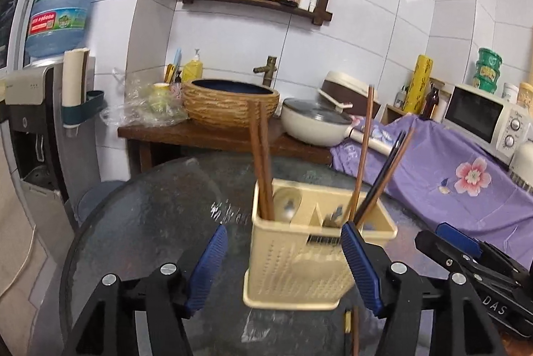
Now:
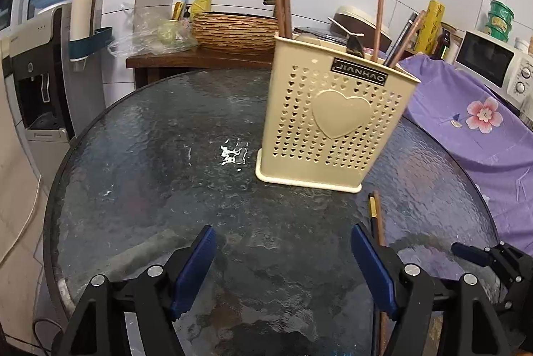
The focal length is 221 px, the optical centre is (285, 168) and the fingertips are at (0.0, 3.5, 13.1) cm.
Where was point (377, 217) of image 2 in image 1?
[352, 332]
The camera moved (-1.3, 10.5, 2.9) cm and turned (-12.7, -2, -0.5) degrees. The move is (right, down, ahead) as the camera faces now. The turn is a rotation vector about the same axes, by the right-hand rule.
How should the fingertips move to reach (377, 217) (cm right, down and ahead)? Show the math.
Match in image 1: (352, 332)
Lens distortion: too large to triangulate
Depth by eye ≈ 23.6 cm
Right of the camera ≈ 10.7 cm
Down from the camera ≈ 5.8 cm
From the fingertips = (right, down, depth) - fingertips = (10.7, 5.8, 23.6) - (0.0, 3.5, 13.1) = (10.7, 2.3, 10.5) cm
Would closing now pinch that exact spot? no
